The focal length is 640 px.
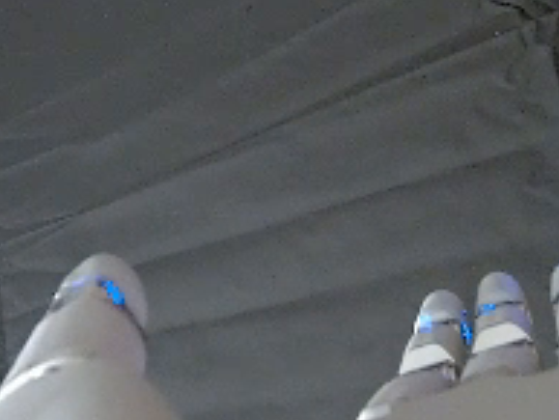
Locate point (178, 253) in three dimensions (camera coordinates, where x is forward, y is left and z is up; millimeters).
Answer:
(789, 121, -49)

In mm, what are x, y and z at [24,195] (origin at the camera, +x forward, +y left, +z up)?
(904, 348, 18)

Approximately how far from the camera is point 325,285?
0.700 m

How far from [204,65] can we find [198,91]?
0.030 m

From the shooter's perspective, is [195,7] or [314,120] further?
[195,7]

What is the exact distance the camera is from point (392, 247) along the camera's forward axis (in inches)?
26.25

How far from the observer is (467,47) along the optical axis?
64.1cm

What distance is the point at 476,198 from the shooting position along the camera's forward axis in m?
0.629

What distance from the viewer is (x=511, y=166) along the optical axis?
613 mm

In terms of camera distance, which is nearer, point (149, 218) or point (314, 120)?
point (314, 120)

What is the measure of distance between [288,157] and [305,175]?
3.0 centimetres

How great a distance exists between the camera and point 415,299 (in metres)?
0.652

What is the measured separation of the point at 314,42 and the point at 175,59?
0.630 feet

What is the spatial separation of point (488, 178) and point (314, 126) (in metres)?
0.201

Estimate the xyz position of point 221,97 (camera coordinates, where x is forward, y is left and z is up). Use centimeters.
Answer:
(78.0, 6.7, 12.5)

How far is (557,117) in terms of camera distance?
594 millimetres

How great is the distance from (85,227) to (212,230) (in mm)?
192

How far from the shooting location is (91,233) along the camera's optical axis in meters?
0.848

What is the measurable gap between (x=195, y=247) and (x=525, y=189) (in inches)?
15.12

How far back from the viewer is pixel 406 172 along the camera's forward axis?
66.5 centimetres
